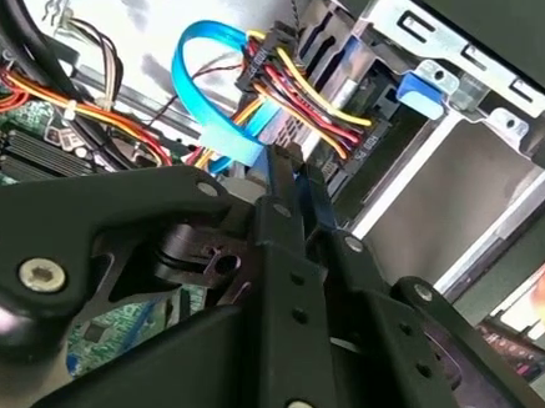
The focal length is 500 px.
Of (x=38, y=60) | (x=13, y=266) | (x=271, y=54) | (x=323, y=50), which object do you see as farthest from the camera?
(x=323, y=50)

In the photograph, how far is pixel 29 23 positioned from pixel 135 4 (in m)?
0.116

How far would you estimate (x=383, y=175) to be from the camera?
198 mm

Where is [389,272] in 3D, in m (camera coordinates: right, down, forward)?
(0.067, 0.039, 0.285)

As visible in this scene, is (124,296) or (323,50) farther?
(323,50)

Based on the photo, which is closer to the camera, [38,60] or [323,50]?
[38,60]

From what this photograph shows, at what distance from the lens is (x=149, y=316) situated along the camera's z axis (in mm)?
387

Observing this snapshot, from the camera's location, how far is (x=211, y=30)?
0.196 metres

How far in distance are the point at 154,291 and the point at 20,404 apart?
4.9cm

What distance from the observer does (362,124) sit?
0.586 feet

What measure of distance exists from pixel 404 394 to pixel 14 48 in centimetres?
19.8

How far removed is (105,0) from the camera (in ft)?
0.967

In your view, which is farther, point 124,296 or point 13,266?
point 124,296

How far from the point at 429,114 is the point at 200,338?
5.09 inches

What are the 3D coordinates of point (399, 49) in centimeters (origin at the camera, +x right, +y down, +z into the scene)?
(4.5, -5.5, 17.9)

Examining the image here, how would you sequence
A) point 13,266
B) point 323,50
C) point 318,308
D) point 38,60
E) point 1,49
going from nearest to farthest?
1. point 13,266
2. point 318,308
3. point 38,60
4. point 323,50
5. point 1,49

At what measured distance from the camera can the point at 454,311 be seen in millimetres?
118

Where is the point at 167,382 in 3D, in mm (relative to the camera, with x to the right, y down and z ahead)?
(-15, 25, 69)

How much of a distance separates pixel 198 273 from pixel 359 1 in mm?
95

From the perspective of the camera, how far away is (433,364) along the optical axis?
0.088m

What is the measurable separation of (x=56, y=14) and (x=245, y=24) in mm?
114

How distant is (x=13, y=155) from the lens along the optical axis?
31.9cm

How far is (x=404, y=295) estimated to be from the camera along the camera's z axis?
0.385 feet
